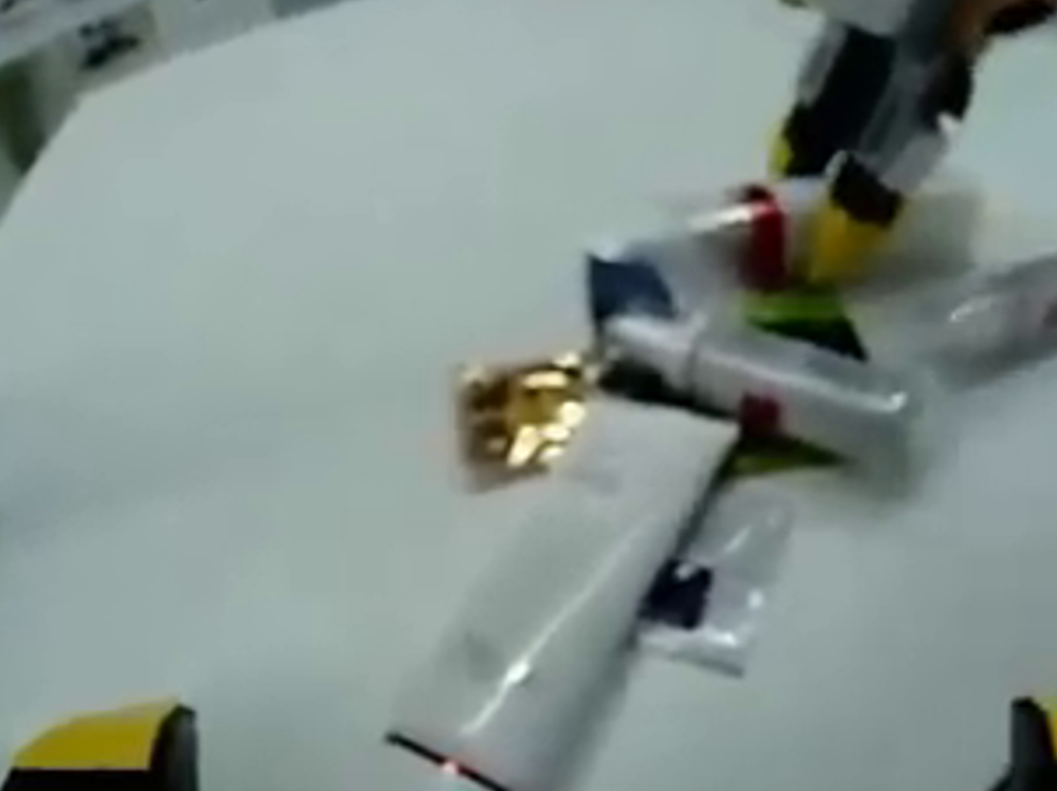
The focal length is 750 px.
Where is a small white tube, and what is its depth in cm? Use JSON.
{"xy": [488, 722], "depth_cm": 18.3}
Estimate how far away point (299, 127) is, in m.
0.58
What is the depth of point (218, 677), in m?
0.23
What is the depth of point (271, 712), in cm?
21.6
